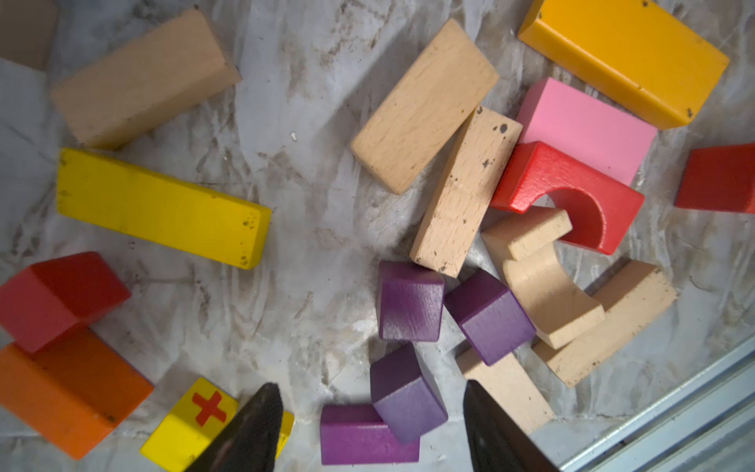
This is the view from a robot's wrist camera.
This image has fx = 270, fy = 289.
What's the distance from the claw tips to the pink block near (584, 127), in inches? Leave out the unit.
5.6

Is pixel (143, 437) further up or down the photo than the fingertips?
Down

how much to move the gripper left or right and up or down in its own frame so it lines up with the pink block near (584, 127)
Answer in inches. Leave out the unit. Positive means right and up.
3.8, 3.1

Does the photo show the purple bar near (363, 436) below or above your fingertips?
Below

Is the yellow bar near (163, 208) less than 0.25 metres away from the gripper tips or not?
Yes

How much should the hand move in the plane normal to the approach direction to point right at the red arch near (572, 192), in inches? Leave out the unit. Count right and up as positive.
3.6, 2.1

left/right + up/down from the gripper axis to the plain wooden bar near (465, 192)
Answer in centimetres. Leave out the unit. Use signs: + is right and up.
4.4, 5.1

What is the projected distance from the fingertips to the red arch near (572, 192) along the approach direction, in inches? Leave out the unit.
2.2

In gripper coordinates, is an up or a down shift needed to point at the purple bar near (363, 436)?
down

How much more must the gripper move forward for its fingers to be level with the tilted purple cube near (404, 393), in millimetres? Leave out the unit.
25

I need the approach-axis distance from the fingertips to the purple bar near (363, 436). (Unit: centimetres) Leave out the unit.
2.7

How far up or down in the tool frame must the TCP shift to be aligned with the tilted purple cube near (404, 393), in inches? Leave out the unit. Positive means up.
-1.4

